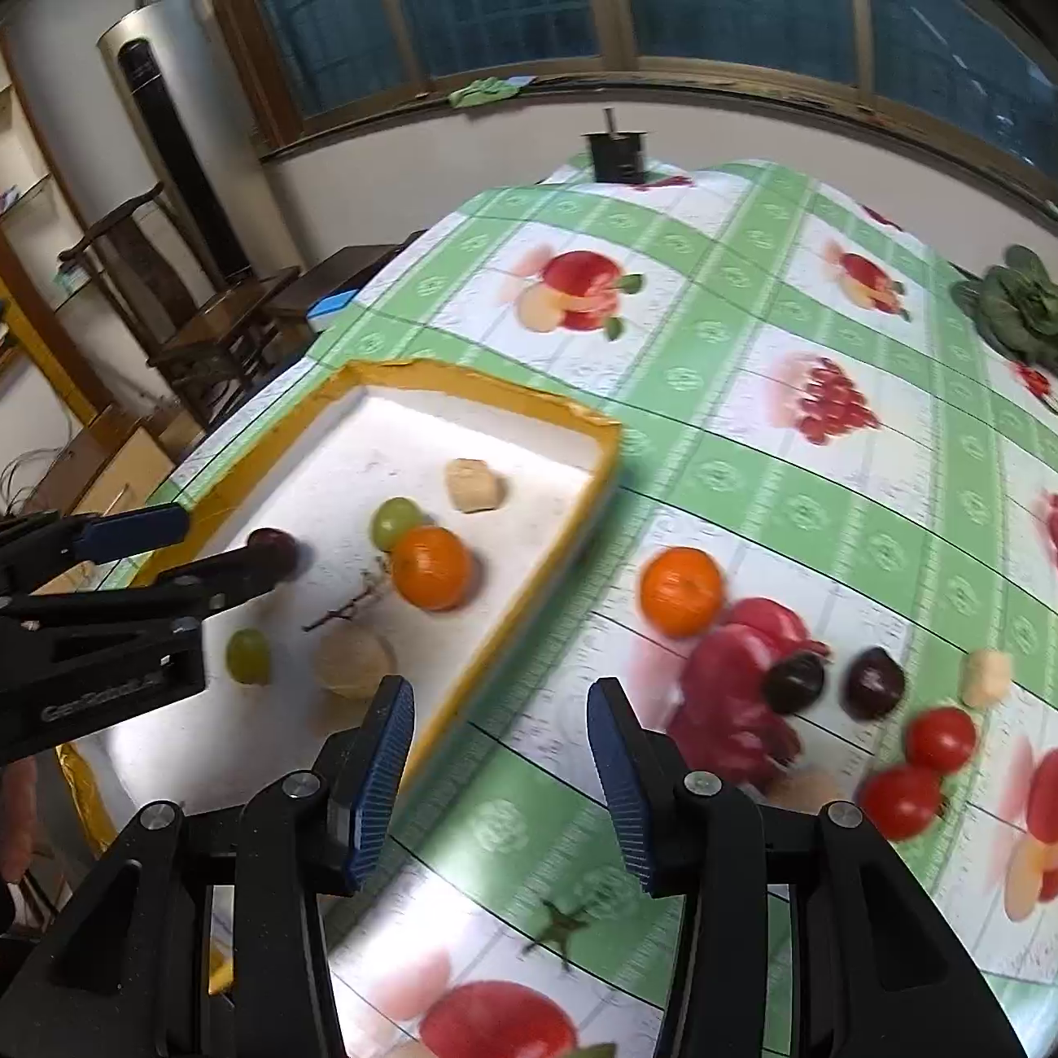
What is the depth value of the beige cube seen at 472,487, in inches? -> ~9.4 inches
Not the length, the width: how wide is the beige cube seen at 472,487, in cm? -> ~2.7 centimetres
